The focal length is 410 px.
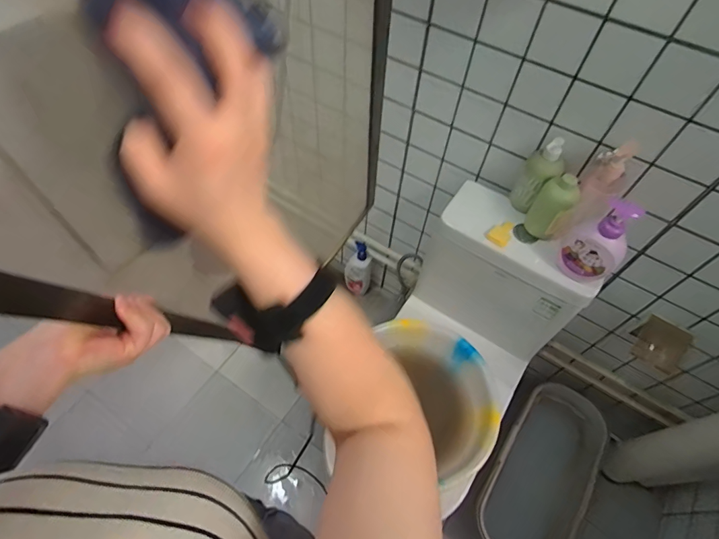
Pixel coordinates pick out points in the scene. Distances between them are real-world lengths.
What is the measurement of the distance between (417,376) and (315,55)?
2.639 feet

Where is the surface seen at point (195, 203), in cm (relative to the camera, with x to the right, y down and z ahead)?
(-10.2, -4.1, 25.4)

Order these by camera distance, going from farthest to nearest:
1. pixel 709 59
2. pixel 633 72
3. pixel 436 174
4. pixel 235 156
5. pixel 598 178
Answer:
1. pixel 436 174
2. pixel 598 178
3. pixel 633 72
4. pixel 709 59
5. pixel 235 156

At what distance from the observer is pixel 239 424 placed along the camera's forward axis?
1353 millimetres

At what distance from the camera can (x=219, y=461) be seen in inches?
51.71

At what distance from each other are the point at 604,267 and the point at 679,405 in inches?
24.12

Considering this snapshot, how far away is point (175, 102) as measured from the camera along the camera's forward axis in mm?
229

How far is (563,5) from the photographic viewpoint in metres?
0.653

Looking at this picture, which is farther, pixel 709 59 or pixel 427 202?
pixel 427 202

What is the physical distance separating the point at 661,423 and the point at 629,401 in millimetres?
101

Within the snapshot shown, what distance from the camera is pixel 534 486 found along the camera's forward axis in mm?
1325

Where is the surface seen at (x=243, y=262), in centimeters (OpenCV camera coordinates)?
(-8.1, -0.5, 28.5)

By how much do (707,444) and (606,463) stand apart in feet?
1.310

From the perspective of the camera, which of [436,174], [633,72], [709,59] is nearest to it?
[709,59]

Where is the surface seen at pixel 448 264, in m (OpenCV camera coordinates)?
(0.216, -0.012, 1.000)

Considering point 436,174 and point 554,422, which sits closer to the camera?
point 436,174

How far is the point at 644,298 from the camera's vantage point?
0.950 meters

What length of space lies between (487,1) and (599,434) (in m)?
1.165

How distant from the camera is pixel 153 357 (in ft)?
4.588

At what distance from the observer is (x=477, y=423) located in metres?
0.865

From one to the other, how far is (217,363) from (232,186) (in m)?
1.285

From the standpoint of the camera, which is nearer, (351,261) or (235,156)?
(235,156)

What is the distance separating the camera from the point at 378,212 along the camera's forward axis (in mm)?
1322
